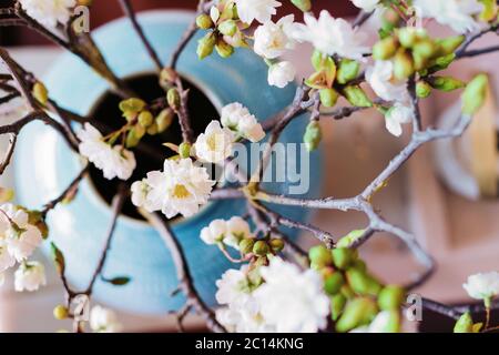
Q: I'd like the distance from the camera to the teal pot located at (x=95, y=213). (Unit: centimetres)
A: Close to 78.5 centimetres.
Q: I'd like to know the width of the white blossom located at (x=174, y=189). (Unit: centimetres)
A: Somewhere near 3.6 centimetres.
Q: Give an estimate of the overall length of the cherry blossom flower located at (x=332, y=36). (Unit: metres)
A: It's 0.042 metres long.
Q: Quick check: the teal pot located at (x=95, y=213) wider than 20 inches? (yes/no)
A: no
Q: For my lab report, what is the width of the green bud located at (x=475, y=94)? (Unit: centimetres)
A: The green bud located at (x=475, y=94): about 1.1 centimetres.
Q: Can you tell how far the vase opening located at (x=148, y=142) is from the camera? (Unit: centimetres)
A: It's 83.8 centimetres away.
